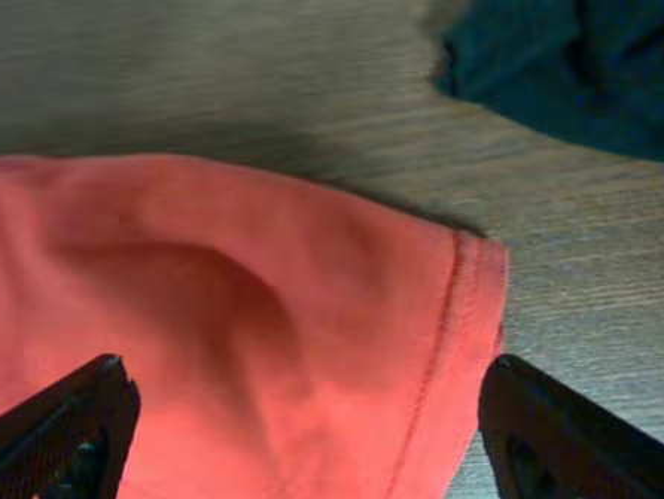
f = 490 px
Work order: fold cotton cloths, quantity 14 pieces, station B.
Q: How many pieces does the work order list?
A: 14 pieces
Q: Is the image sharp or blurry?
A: Somewhat blurry overall.
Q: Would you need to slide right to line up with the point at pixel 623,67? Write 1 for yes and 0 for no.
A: 1
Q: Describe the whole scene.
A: A piece of coral-red fabric with a stitched hem lies on a grayish-brown surface with a wood-like grain. Part of a dark teal cloth is in the upper right corner. Two dark gripper fingers reach in from the lower left and lower right.
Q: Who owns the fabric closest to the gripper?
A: The photo can't show who owns it.
